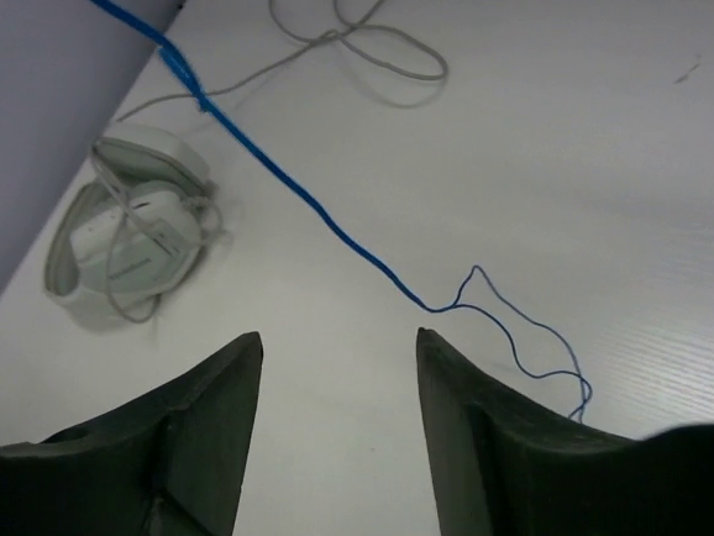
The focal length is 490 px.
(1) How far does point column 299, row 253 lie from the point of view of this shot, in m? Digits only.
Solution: 0.410
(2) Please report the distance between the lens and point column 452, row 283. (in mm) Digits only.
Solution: 337
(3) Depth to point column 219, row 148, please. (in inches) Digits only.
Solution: 20.6
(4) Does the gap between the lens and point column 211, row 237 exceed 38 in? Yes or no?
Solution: No
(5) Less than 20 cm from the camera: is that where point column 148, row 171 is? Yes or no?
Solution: No
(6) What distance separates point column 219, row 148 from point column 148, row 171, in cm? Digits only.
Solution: 11.0
